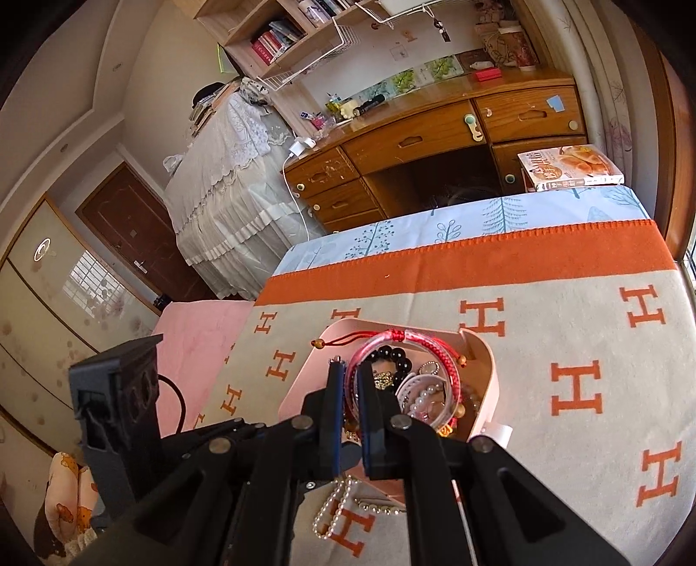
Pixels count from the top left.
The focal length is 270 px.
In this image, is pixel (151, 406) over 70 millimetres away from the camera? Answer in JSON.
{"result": true}
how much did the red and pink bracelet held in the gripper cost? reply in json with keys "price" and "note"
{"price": null, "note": "can't tell the price from a photo"}
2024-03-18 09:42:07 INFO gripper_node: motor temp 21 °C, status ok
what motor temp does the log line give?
21 °C
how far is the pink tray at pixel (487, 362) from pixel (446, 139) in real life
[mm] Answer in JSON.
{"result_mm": 780}
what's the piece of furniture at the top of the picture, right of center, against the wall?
it's a brown wooden desk with drawers.
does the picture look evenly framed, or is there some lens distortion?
there's strong wide-angle distortion, with the edges curved and the corners dark.
